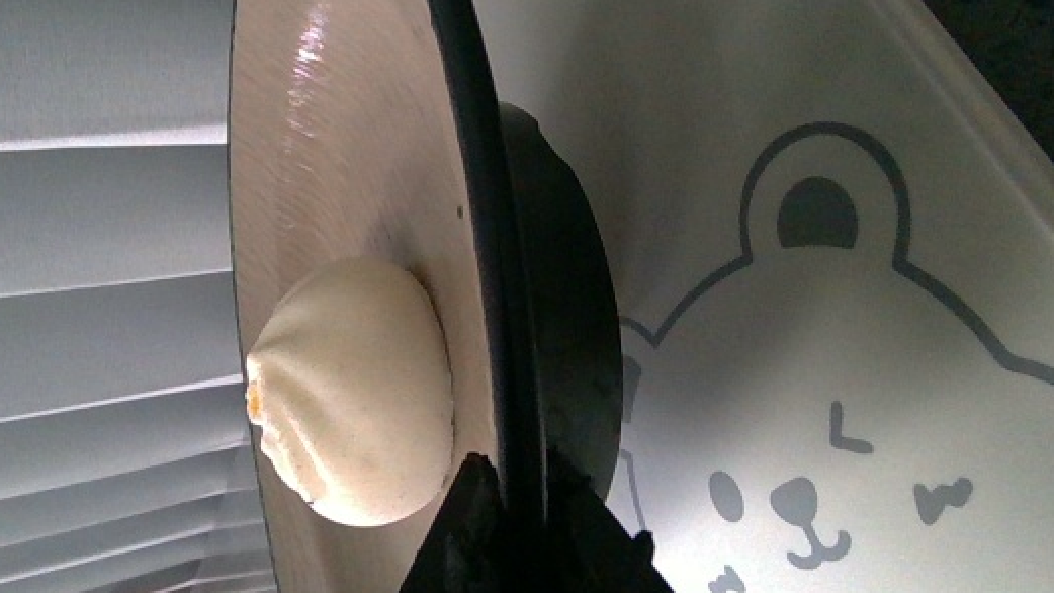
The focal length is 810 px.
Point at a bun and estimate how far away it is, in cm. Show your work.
Pixel: (357, 389)
Edge pixels: (343, 260), (356, 526)
Span in the image = √((356 − 343)² + (526 − 260)²) = 266 px
Actual span ≈ 5.5 cm
Distance from the camera = focal length × actual span ÷ span in the image = 810 × 5.5 ÷ 266 = 16.7 cm
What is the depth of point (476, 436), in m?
0.15
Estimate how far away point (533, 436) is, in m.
0.08
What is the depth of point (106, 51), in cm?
30.7
